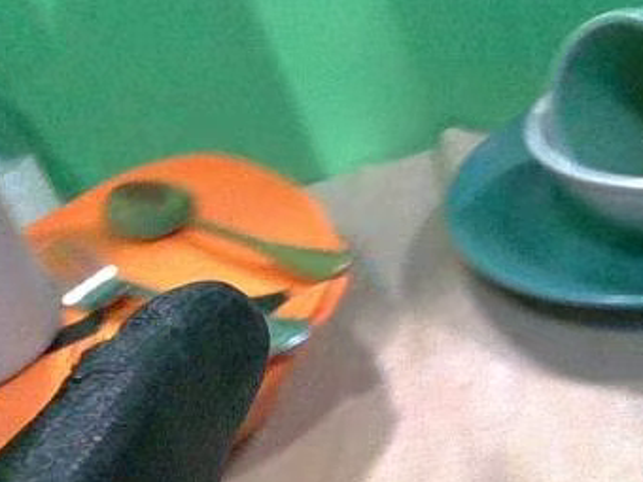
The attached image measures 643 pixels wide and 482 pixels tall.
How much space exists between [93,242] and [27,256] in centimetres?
8.1

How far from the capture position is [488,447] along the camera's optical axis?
0.905 feet

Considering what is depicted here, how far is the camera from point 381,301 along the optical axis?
1.252ft

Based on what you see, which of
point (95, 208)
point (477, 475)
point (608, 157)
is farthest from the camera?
point (95, 208)

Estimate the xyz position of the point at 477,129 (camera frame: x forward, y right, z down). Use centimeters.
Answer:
(50.8, 10.4, -7.5)

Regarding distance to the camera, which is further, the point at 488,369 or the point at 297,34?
the point at 297,34

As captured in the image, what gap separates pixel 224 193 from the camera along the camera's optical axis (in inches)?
16.12

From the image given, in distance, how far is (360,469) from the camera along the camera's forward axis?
294 millimetres

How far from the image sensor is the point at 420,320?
1.165 feet

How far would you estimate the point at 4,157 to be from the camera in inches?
18.91

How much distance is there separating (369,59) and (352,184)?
81 mm

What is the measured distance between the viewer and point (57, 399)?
0.072 meters

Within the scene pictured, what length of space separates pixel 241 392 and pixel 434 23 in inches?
16.60

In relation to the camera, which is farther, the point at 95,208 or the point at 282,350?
the point at 95,208

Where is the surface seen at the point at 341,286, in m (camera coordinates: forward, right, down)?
(0.312, 0.009, 0.018)

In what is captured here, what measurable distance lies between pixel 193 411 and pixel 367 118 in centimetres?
44.7

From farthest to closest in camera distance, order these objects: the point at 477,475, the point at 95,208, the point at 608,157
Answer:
the point at 95,208 > the point at 608,157 > the point at 477,475

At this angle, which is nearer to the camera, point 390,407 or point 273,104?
point 390,407

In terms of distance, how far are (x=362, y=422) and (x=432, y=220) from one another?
5.90 inches

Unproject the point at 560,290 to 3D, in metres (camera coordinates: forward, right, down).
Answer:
(0.298, 0.095, 0.020)

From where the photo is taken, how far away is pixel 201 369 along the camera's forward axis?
84 millimetres

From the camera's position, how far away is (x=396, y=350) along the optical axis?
344 mm

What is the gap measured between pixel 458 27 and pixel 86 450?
0.453 m
